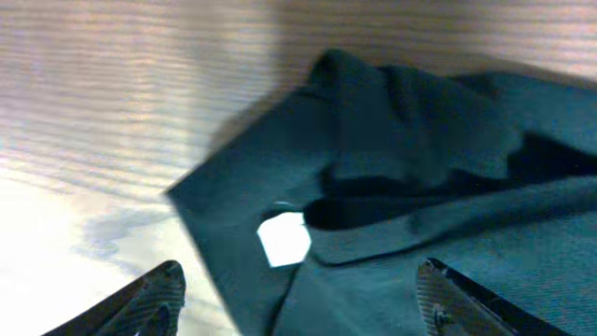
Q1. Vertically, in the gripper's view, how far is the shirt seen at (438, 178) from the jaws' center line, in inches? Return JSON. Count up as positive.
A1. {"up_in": 0.3}

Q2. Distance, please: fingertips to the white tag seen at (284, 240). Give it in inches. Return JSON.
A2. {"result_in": 2.9}

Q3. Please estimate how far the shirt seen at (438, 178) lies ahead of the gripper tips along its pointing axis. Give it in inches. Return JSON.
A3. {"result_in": 1.9}

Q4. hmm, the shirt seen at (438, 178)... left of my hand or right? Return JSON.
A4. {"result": "right"}

